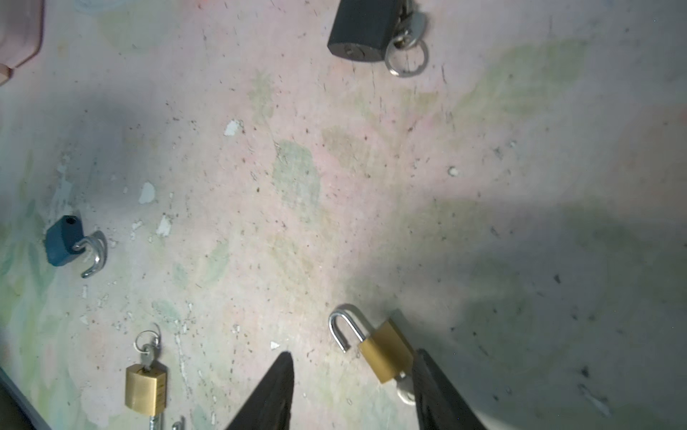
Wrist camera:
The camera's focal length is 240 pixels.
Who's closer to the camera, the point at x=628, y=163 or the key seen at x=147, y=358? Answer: That's the point at x=628, y=163.
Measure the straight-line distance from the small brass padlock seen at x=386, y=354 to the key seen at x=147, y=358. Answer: About 0.199 m.
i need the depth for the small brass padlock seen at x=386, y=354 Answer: It's roughly 0.113 m from the lens.
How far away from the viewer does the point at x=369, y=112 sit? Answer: 0.130 m, roughly.
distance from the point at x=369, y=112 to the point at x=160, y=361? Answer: It's about 0.230 m.
